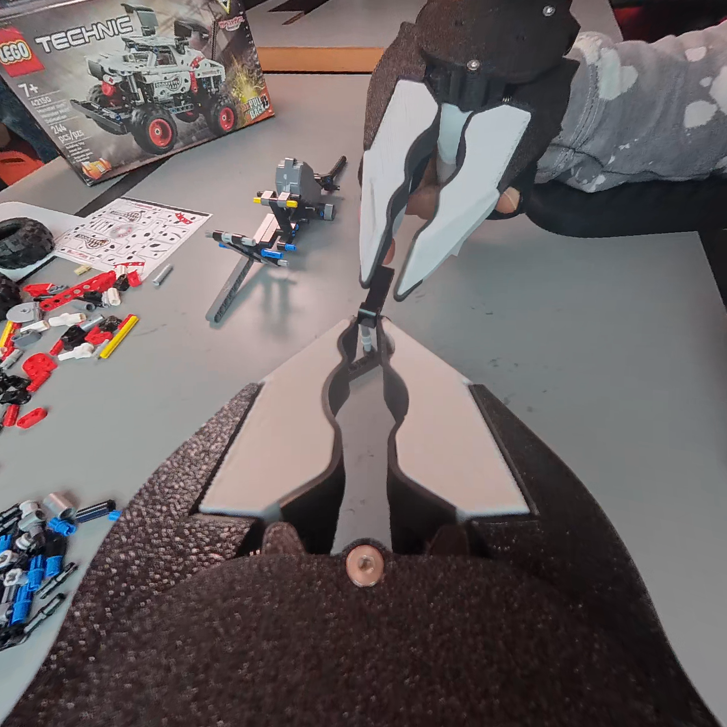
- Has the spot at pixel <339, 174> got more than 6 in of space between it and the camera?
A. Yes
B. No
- A
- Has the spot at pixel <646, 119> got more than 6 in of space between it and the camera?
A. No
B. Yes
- B
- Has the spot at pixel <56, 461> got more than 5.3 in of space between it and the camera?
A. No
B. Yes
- B
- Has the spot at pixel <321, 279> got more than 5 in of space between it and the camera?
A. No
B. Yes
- B
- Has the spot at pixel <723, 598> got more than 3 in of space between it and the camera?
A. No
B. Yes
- B
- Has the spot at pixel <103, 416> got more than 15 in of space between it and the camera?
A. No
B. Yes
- A
